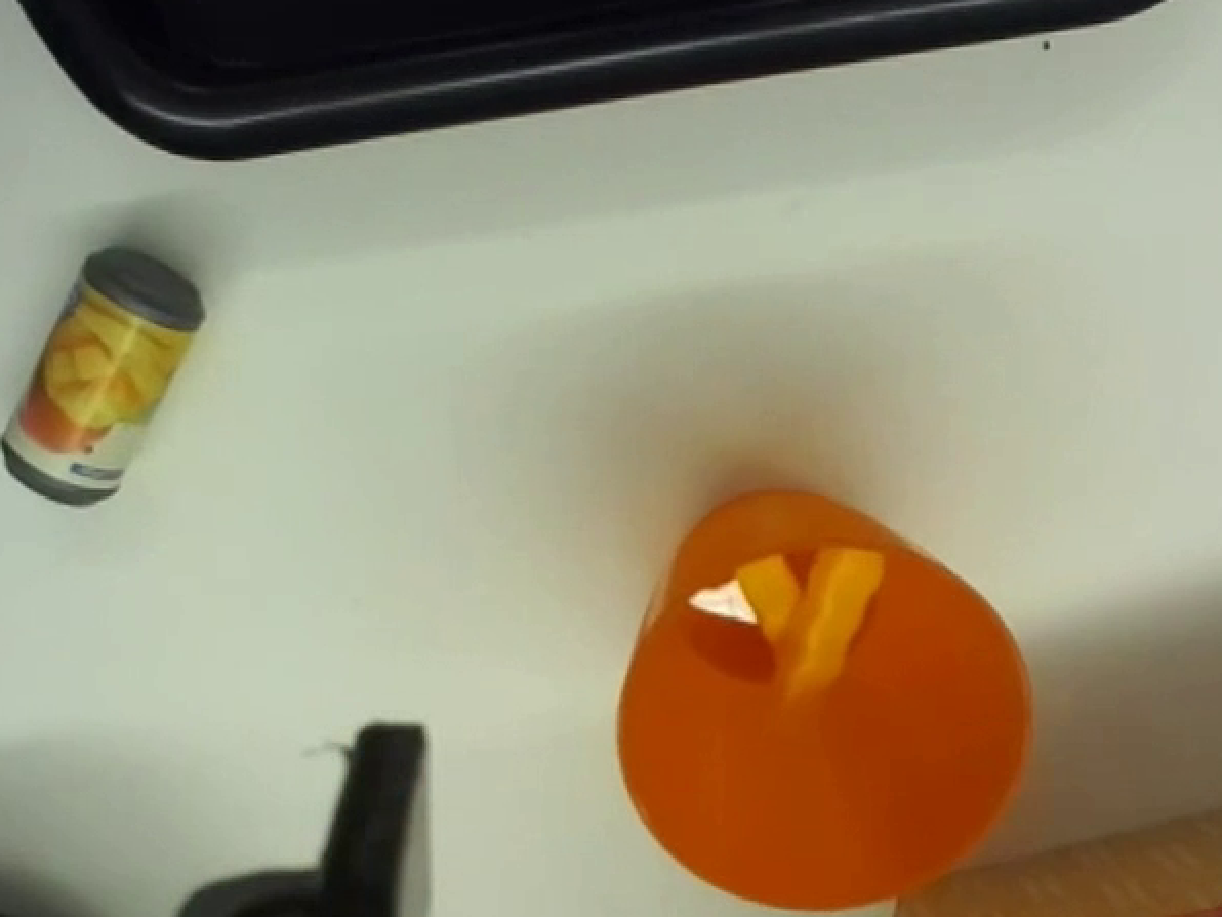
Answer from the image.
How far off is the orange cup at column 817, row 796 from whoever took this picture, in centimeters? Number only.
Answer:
34.1
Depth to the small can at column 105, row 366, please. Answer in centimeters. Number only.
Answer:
31.8
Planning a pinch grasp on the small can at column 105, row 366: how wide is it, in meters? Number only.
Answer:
0.026
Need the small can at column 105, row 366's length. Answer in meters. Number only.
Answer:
0.056
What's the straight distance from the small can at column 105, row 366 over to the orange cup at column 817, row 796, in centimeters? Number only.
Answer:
18.3
